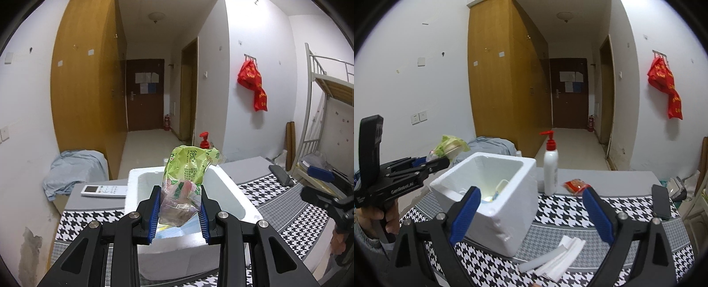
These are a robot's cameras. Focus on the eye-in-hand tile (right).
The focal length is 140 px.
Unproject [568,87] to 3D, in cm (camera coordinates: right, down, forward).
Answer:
(102.3, -173.8, 335.1)

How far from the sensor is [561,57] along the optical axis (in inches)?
119.20

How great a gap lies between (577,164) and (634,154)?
1.001 metres

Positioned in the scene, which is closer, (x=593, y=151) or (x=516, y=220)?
(x=516, y=220)

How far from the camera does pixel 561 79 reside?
10.848 feet

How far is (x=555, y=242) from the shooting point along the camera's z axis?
256mm

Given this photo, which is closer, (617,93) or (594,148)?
(617,93)

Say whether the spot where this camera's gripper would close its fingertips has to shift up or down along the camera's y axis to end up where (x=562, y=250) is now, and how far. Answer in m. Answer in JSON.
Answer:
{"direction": "down", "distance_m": 0.171}

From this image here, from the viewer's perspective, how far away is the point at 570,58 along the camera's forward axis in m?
2.976

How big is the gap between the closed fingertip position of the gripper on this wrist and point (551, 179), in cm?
26.5

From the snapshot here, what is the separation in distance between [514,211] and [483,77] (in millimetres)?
1551

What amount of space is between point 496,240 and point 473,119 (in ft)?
5.455

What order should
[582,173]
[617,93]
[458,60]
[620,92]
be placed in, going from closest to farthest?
1. [582,173]
2. [458,60]
3. [620,92]
4. [617,93]

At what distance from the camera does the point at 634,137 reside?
104.7 cm

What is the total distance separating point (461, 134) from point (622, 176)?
1.553m

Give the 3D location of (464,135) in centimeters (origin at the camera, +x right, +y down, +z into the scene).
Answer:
(-80.0, -17.9, 148.1)

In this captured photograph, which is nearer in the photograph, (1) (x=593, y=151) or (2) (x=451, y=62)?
(2) (x=451, y=62)

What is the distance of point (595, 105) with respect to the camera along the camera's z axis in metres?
3.144

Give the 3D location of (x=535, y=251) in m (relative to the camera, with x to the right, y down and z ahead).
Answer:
(0.008, 0.225, 0.239)

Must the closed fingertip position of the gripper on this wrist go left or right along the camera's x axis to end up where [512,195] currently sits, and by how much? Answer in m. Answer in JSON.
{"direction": "left", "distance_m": 0.030}

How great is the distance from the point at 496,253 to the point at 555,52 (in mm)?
4128

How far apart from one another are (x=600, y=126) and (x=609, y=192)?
260.5 centimetres

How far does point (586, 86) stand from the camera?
10.432 ft

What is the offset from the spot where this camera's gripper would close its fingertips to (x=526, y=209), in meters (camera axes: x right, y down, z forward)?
(-0.010, 0.088, 0.138)

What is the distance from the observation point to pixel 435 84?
96.2 centimetres

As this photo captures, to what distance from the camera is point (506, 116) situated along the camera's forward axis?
1.460 meters

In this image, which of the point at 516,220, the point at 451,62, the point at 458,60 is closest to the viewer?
the point at 516,220
